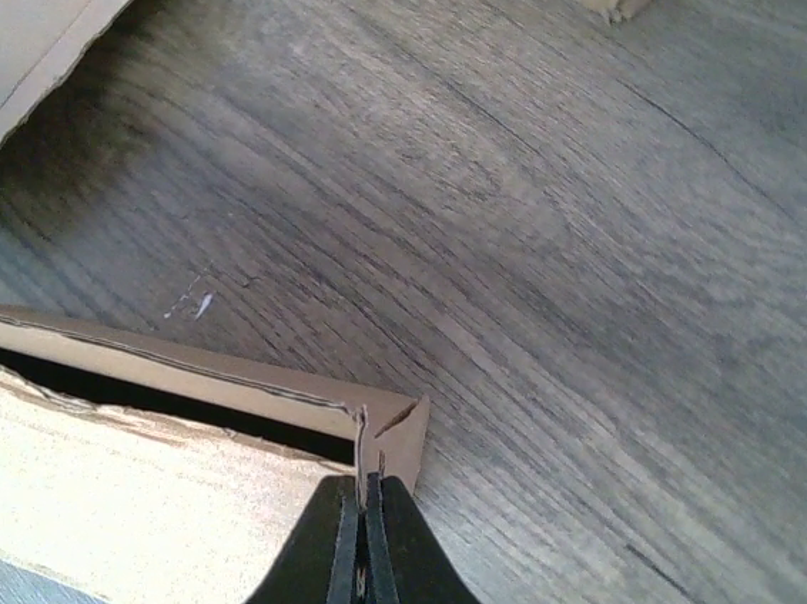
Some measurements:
sideways alignment to the small white scratch seen at (204, 304) (m; positive means right) ... -0.067
range to the small white scratch seen at (204, 304) (m) ... 0.242
